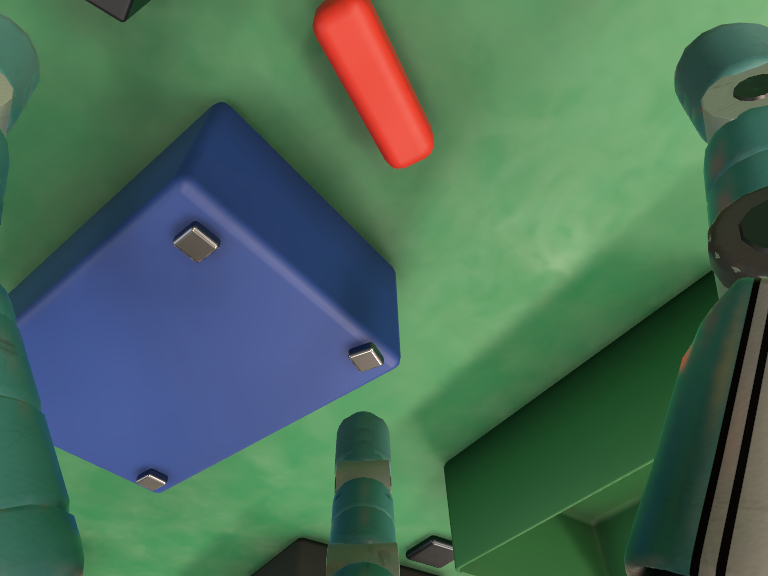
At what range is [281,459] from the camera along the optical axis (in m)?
0.470

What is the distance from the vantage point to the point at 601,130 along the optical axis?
0.913 ft

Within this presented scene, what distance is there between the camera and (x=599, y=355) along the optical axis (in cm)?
38.3

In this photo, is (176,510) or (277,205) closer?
(277,205)

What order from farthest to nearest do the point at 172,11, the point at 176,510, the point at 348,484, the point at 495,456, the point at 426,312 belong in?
the point at 176,510 → the point at 495,456 → the point at 426,312 → the point at 172,11 → the point at 348,484

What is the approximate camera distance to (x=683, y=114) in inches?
10.77

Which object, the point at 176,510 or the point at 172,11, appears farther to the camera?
the point at 176,510

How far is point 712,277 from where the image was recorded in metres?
0.335

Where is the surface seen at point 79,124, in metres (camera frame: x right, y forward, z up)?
(-0.151, 0.270, 0.081)

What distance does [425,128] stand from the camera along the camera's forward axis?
25.2 centimetres

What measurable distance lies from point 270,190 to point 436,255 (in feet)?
0.383

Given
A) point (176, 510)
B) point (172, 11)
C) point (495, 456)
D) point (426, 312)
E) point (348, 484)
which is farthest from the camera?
point (176, 510)

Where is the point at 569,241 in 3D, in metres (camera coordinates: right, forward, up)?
(0.110, 0.324, 0.028)

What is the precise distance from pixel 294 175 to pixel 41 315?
5.26 inches

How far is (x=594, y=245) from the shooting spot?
12.84 inches

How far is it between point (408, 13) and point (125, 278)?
0.169 metres

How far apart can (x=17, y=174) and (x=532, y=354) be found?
0.334m

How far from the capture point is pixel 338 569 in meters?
0.130

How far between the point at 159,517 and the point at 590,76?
0.530 meters

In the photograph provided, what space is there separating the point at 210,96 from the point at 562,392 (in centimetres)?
30.3

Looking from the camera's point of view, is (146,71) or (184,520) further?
(184,520)

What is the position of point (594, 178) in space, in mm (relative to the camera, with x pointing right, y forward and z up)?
(115, 296, 60)

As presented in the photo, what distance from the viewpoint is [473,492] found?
16.89 inches
